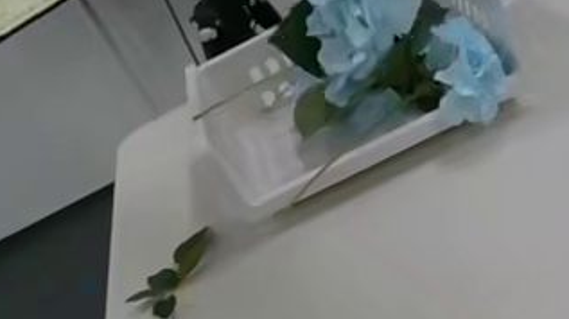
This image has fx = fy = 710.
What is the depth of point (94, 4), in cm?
223.7
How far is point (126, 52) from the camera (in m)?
2.347
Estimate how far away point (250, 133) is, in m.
0.968
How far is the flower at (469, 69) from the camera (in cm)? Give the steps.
Physical span ≈ 6.8 cm
Edges: (435, 80), (500, 60)
Span in pixels = √((500 − 435)² + (80 − 60)²) = 68 px
Depth = focal length × physical span / span in pixels = 710 × 6.8 / 68 = 71.0 cm
